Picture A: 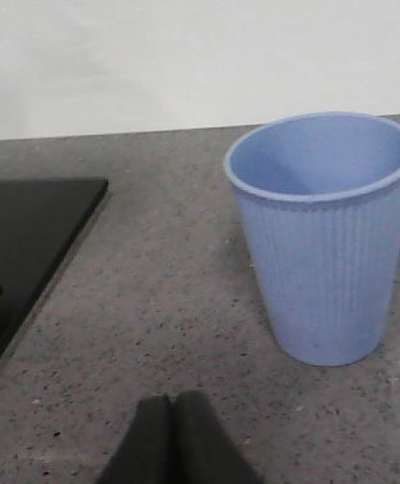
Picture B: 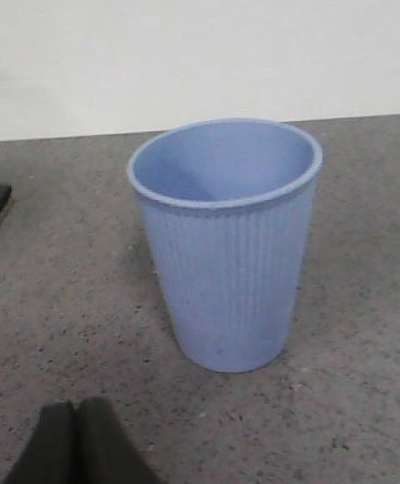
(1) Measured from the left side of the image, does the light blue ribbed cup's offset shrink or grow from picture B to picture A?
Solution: grow
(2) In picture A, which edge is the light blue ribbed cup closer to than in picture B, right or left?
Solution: right
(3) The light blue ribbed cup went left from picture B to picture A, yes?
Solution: no
